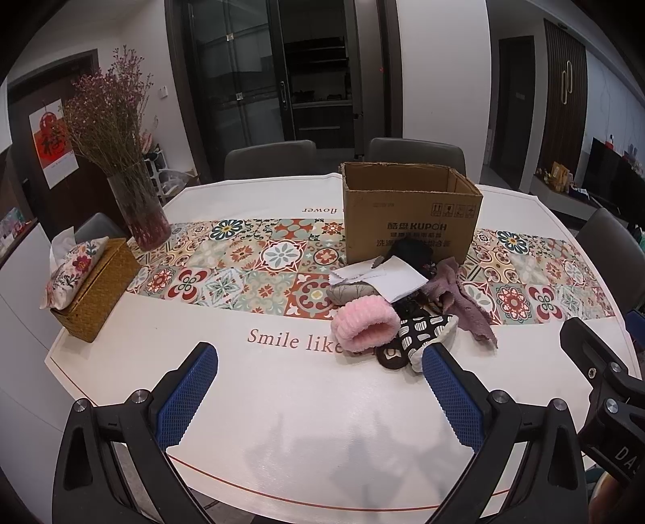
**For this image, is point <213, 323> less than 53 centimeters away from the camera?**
Yes

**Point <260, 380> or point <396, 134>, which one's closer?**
Point <260, 380>

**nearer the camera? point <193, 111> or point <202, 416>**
Point <202, 416>

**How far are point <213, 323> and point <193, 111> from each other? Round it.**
About 188 centimeters

